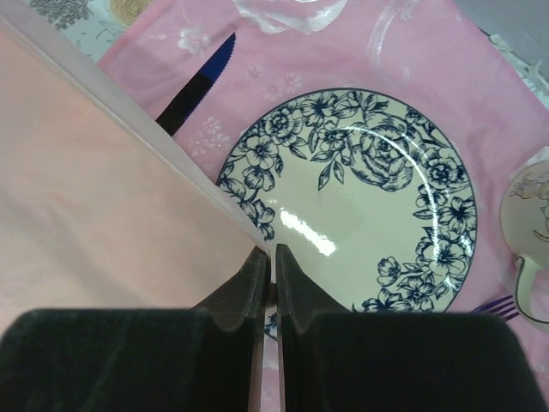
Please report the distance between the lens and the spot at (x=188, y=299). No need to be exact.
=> about 275 mm
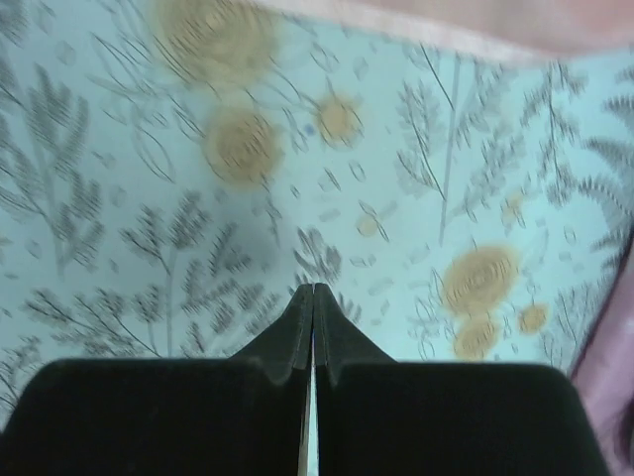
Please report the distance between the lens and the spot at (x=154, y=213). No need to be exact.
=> about 149 mm
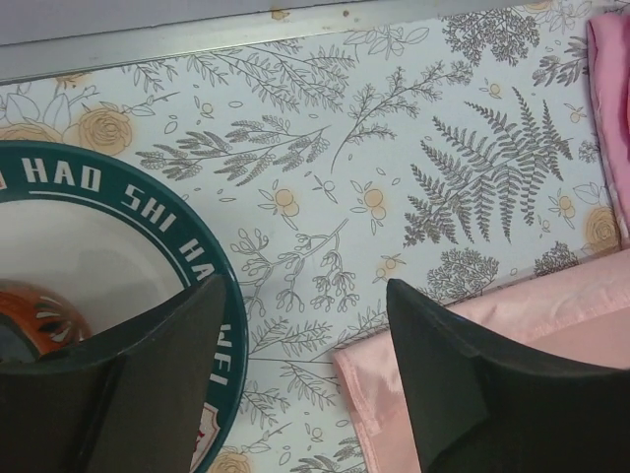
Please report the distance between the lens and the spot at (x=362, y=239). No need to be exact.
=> about 243 mm
